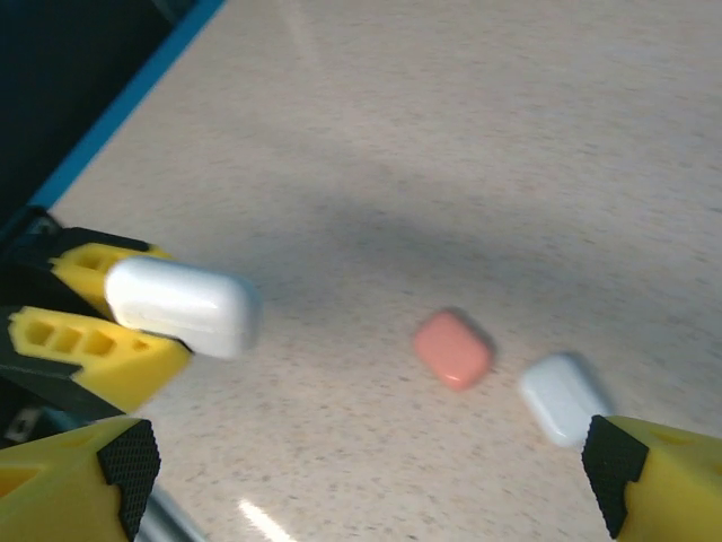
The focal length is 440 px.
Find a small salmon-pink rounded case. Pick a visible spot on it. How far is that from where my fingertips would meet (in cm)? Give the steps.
Where the fingertips would meet: at (369, 439), depth ≈ 9.3 cm
Small salmon-pink rounded case: at (452, 349), depth ≈ 33.0 cm
Forward = object depth − fingertip depth = 33.0 − 9.3 = 23.7 cm
Right of the fingertips ≈ 6.6 cm
Down from the fingertips ≈ 2.0 cm
Total distance = √(forward² + right² + down²) = √(23.7² + 6.6² + 2.0²) = 24.7 cm
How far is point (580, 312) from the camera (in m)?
0.331
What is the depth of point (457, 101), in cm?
45.7
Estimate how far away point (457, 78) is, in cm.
47.0
